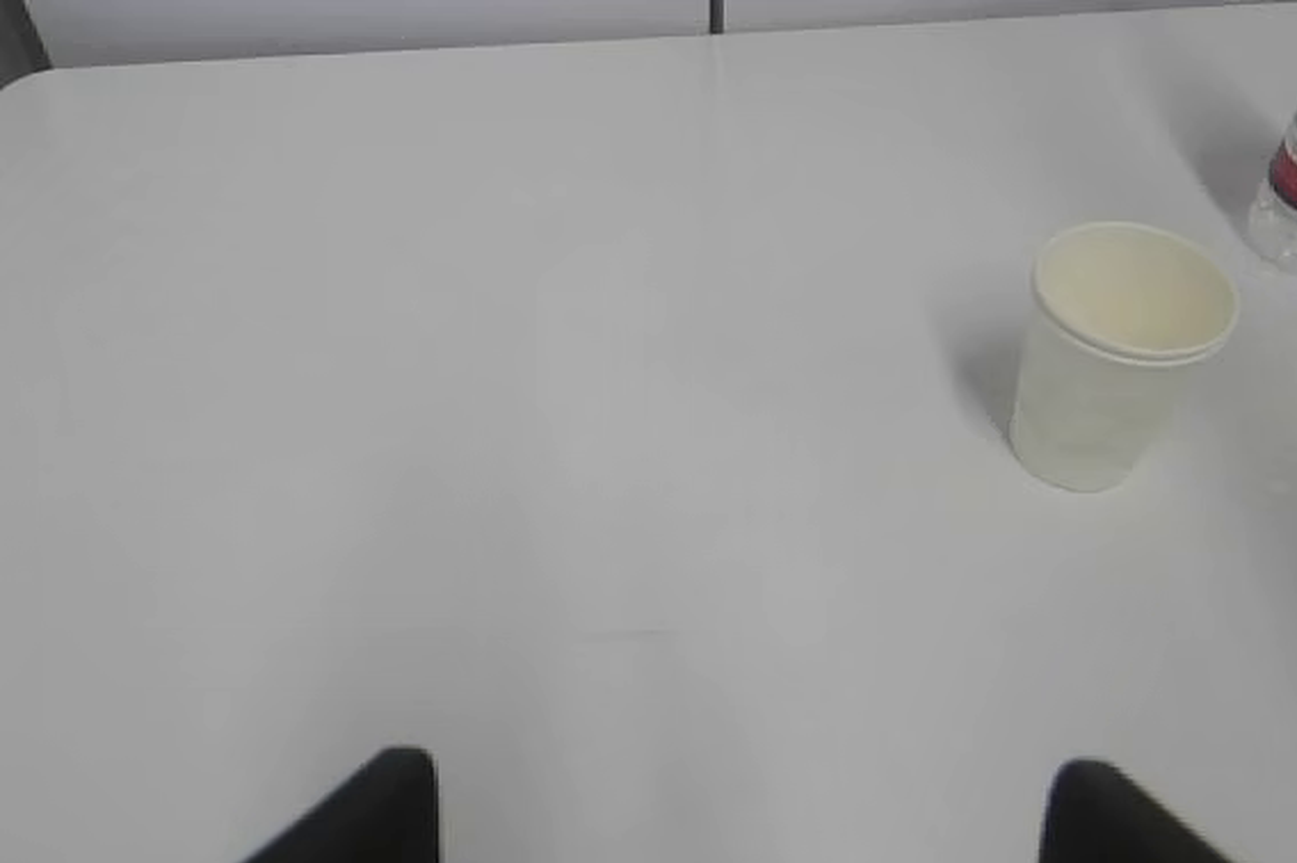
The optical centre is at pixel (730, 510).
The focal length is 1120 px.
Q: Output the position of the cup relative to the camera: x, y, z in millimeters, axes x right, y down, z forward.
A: 155, -80, 433
